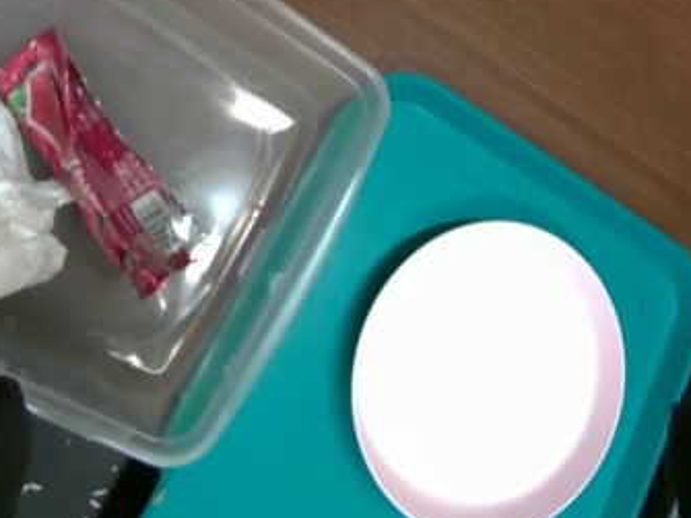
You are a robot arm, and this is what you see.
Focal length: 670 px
If the round plate at pixel (489, 353) were picked up and set down at the red wrapper, it would have traveled across the image to the left.
The vertical direction in the picture that takes the teal serving tray at pixel (279, 492) to the red wrapper is up.
The horizontal direction the red wrapper must move in the image to reach the teal serving tray at pixel (279, 492) is right.
In image terms, the vertical direction the round plate at pixel (489, 353) must move to reach the red wrapper is up.
